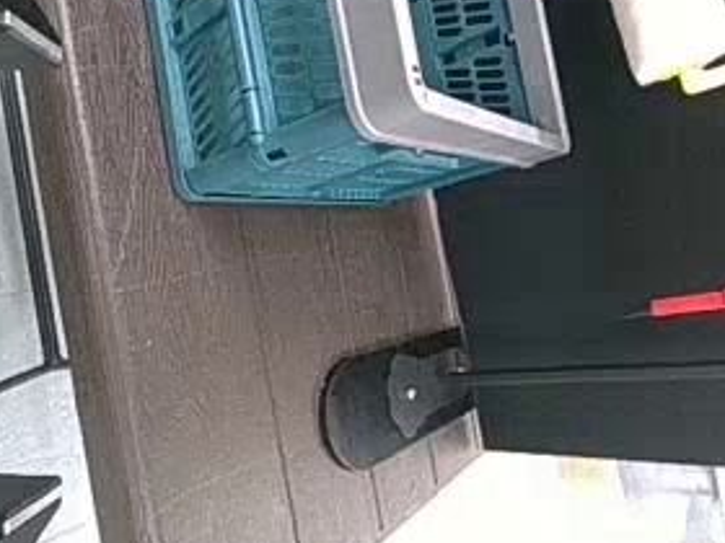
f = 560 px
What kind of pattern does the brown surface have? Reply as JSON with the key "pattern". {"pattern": "wood grain"}
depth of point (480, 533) 148.6 centimeters
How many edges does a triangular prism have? A triangular prism has nine edges.
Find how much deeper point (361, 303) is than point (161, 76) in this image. 11.5 centimeters
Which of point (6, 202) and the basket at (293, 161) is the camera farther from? point (6, 202)
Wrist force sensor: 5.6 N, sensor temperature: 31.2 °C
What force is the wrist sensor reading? The wrist sensor reads a force of 5.6 N.
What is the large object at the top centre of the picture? It is a plastic basket or crate.
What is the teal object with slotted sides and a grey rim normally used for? carrying and storing things
